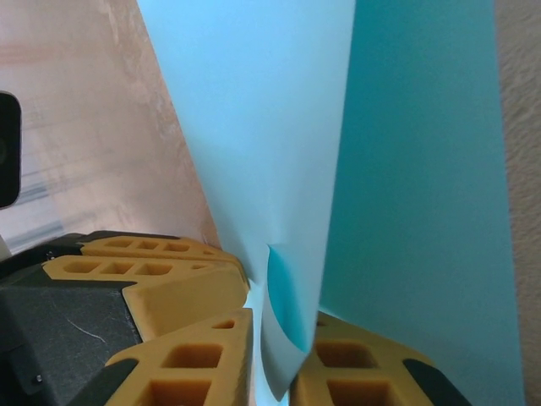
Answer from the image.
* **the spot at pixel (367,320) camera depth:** 88 millimeters
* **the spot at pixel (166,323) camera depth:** 96 millimeters
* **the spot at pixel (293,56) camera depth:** 76 millimeters
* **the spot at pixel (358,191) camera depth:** 75 millimeters
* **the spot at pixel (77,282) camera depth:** 96 millimeters
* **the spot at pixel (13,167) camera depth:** 130 millimeters
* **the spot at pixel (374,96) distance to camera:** 64 millimeters
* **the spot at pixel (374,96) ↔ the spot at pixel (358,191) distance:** 21 millimeters
